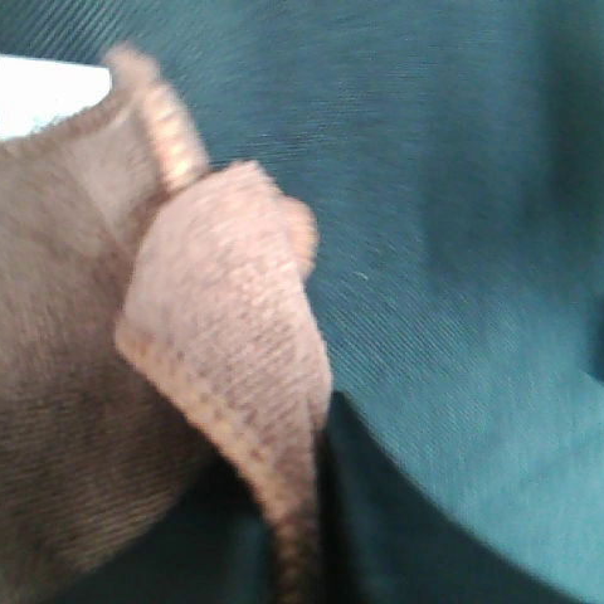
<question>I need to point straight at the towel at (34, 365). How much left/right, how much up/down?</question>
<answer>Just 57 mm to the left and 5 mm up.</answer>
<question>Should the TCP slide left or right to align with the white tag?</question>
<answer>Left for the white tag.</answer>
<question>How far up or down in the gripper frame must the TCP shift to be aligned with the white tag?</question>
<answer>About 60 mm up.</answer>
